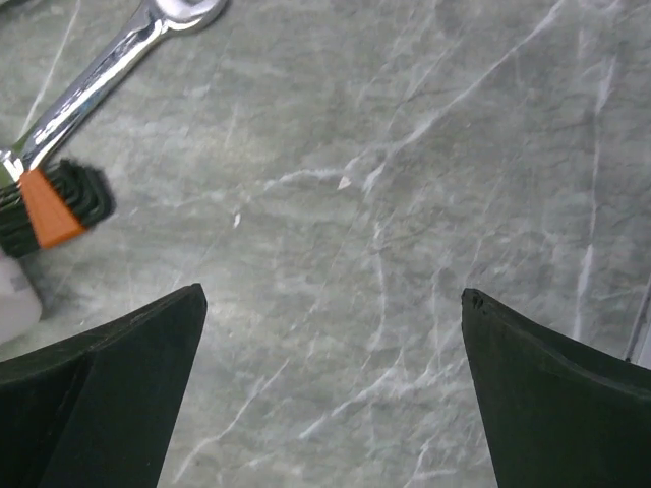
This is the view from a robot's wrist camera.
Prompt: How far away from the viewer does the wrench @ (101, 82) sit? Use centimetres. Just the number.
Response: 29

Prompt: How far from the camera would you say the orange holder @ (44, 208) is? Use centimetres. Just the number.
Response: 30

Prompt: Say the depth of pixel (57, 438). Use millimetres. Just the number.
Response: 78

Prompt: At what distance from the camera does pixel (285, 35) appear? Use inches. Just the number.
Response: 11

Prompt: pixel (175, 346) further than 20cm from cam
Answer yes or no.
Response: No

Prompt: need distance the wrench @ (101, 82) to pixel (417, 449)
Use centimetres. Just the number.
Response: 32

